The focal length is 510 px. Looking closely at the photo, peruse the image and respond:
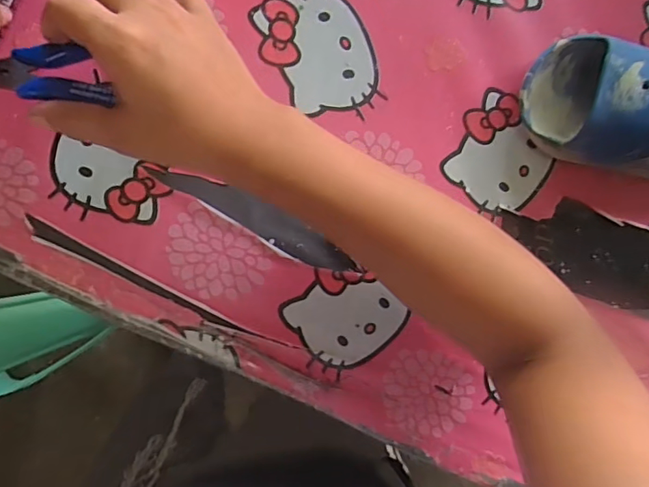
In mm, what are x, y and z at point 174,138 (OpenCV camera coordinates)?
(-74, -52, 256)

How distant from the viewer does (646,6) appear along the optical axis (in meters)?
0.37

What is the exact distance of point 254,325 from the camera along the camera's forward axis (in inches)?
13.45

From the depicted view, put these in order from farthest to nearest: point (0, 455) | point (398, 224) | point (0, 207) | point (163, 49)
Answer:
point (0, 455) > point (0, 207) > point (398, 224) > point (163, 49)

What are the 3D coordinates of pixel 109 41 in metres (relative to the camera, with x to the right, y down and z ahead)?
(-0.097, -0.091, 0.237)

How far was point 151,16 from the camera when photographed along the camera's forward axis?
24.3cm

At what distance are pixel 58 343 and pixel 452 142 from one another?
628 mm

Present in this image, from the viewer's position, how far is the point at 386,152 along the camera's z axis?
350 mm

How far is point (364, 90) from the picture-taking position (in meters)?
0.35

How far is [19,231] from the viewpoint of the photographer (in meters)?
0.32

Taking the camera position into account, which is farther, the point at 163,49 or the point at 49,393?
the point at 49,393

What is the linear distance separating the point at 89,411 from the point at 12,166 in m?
0.98

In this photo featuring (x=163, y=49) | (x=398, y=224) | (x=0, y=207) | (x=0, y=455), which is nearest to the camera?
(x=163, y=49)

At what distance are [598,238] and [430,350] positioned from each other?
0.15m

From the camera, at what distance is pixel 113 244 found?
33.0 cm

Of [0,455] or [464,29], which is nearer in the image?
[464,29]

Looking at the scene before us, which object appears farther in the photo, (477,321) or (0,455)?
(0,455)

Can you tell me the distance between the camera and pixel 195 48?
0.25 meters

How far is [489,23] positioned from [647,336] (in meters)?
0.26

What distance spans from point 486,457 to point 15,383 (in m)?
1.02

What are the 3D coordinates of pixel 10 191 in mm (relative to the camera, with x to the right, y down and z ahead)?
(-192, -32, 324)

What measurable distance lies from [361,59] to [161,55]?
15.1 centimetres

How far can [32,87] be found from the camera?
27.7cm
